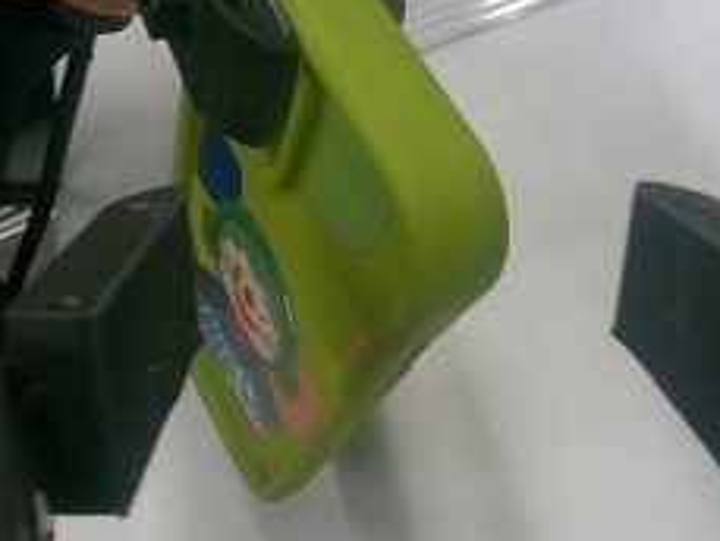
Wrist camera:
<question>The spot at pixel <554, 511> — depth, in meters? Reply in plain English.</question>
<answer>Relative to the camera, the spot at pixel <554, 511> sits at a depth of 0.209 m.</answer>
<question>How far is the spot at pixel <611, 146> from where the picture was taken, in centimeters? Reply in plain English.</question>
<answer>Relative to the camera, the spot at pixel <611, 146> sits at a depth of 27.4 cm.</answer>
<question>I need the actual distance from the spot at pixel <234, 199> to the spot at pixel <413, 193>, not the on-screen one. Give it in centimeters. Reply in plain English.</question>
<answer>The distance separating the spot at pixel <234, 199> and the spot at pixel <413, 193> is roughly 5.8 cm.</answer>
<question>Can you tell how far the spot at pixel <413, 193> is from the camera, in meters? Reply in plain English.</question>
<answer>The spot at pixel <413, 193> has a depth from the camera of 0.090 m.</answer>
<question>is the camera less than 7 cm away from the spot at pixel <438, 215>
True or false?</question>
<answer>false</answer>
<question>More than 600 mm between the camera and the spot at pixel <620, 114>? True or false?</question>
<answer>false</answer>
